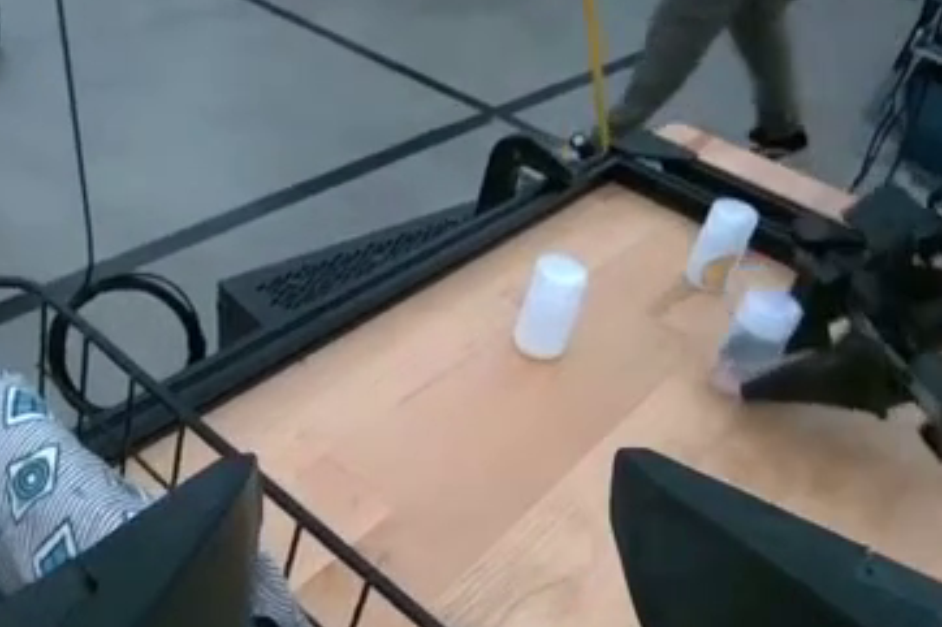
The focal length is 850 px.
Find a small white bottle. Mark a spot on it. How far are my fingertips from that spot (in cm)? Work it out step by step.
Where the fingertips would meet: at (439, 478), depth: about 11.0 cm
Small white bottle: at (732, 217), depth: about 58.6 cm
Forward = object depth - fingertip depth = 58.6 - 11.0 = 47.6 cm
Right of the fingertips: about 24.9 cm
Down from the fingertips: about -9.9 cm
Distance = sqrt(forward^2 + right^2 + down^2) = sqrt(47.6^2 + 24.9^2 + (-9.9)^2) = 54.6 cm
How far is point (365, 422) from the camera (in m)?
0.466
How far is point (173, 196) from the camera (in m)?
2.260
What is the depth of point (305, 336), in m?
0.499
